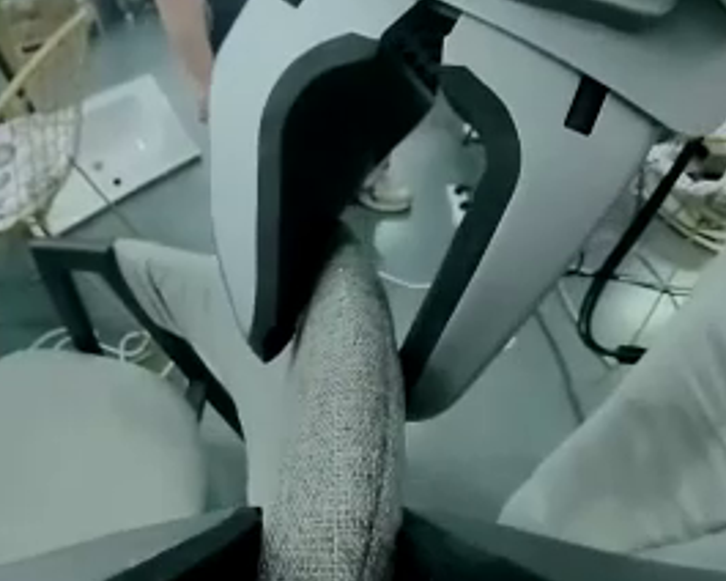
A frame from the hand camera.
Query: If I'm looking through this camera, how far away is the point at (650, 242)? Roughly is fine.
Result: 56 in
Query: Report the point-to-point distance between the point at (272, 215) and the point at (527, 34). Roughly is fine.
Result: 3 in
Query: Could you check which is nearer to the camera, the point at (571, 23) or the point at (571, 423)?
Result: the point at (571, 23)
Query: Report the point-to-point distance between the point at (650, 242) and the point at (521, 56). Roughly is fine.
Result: 67 in
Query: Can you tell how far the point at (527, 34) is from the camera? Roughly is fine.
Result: 4 in
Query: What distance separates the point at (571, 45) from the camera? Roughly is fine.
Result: 4 in
